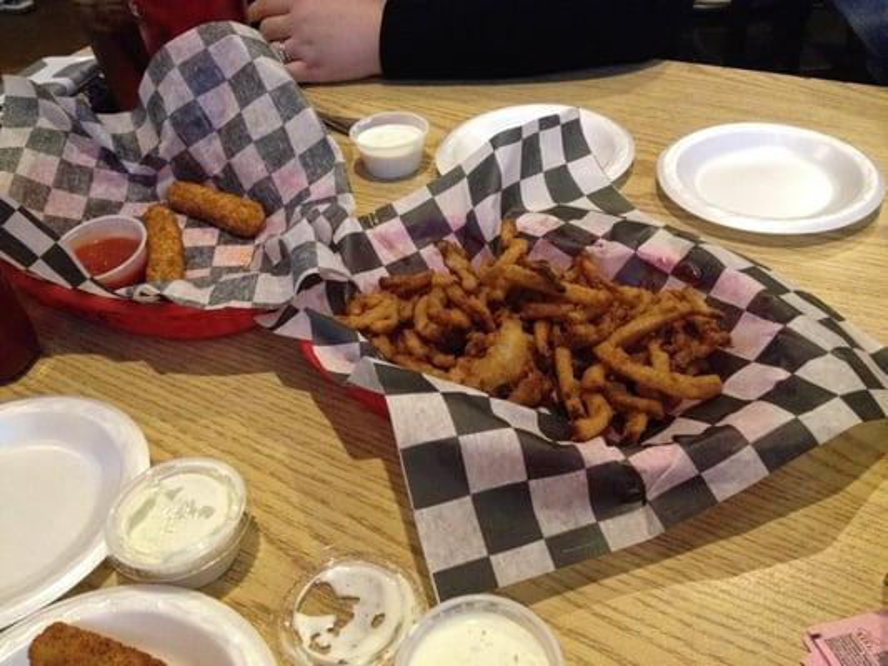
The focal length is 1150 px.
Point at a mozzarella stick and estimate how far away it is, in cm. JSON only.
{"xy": [217, 208], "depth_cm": 74.2}
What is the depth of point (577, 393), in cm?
57.2
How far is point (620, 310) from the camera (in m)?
0.604
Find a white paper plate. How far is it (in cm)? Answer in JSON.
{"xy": [770, 178], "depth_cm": 75.2}
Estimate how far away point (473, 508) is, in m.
0.524
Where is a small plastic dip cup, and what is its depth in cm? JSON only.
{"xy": [179, 523], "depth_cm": 52.7}
